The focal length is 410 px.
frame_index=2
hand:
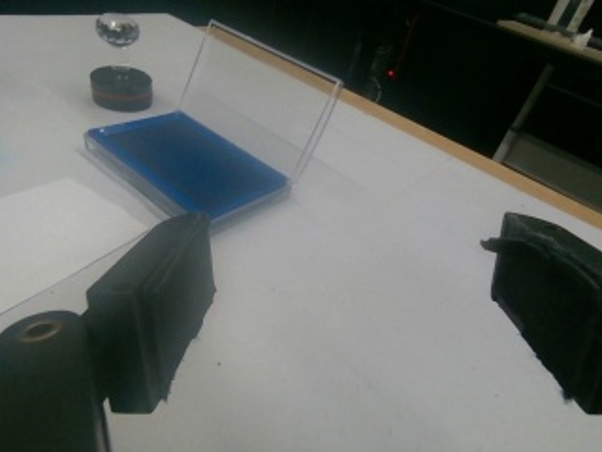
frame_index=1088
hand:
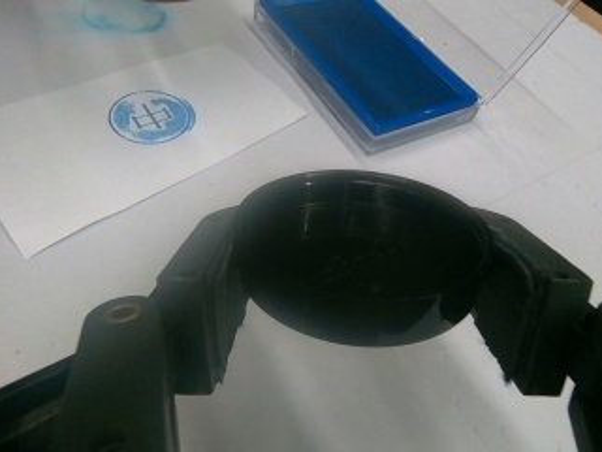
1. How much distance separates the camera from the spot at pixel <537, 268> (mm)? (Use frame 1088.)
72 mm
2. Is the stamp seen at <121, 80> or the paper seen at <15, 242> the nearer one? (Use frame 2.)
the paper
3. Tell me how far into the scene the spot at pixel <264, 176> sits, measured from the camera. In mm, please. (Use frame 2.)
312 mm
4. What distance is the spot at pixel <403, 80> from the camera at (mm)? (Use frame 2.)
1955 mm
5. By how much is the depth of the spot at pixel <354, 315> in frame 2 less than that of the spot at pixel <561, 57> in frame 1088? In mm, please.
88 mm
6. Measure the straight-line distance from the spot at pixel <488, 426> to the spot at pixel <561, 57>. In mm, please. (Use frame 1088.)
316 mm
